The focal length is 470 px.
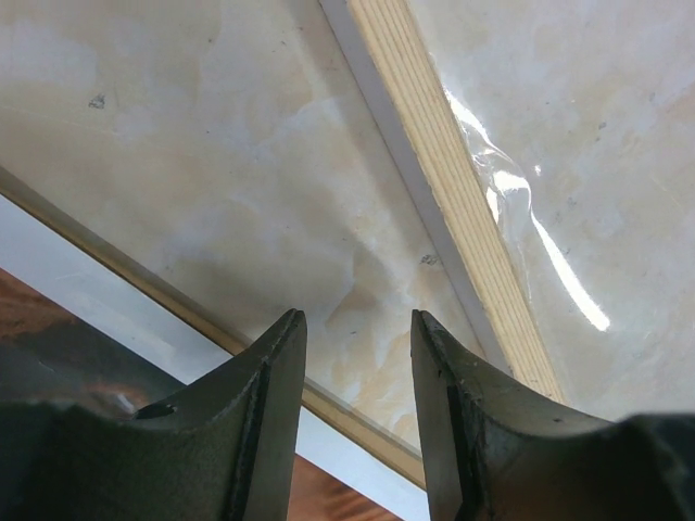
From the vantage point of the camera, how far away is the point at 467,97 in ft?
0.479

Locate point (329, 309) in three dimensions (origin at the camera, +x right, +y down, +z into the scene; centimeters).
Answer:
(-0.6, 1.7, 15.7)

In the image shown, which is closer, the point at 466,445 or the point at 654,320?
the point at 466,445

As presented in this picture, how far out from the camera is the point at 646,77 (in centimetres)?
16.1

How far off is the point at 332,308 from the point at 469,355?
0.207ft

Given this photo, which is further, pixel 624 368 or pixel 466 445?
pixel 624 368

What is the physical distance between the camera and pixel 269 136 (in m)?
0.134

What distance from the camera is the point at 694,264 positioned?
19.7 cm

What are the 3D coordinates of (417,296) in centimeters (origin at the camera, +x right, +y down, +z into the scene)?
(2.5, 1.3, 16.5)

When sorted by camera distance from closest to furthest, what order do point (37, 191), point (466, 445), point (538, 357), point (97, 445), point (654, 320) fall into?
point (97, 445)
point (466, 445)
point (37, 191)
point (538, 357)
point (654, 320)

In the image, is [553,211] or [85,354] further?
[553,211]

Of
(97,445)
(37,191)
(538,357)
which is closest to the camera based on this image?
(97,445)

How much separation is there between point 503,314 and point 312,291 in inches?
2.49

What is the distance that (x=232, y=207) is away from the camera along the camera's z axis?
13.8 centimetres

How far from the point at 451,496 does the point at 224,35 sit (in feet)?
0.394

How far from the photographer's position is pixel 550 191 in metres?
0.166

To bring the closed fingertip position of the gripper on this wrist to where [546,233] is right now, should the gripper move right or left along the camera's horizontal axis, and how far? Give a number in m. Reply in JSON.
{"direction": "right", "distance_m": 0.070}

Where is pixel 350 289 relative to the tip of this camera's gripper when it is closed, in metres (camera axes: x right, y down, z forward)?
(-0.002, -0.010, 0.008)

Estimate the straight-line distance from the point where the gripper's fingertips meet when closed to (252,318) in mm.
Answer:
34

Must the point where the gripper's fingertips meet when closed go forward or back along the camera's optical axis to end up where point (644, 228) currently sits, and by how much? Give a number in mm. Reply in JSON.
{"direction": "forward", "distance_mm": 34}

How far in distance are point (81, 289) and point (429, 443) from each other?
0.100 metres

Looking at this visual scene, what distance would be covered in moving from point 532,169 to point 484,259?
1.64 inches

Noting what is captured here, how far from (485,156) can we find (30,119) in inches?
5.13

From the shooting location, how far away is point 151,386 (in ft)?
0.475

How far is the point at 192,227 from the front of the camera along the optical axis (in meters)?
0.137

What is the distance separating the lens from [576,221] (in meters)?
0.173

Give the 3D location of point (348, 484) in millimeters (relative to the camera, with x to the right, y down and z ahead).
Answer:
(0, 85, 178)
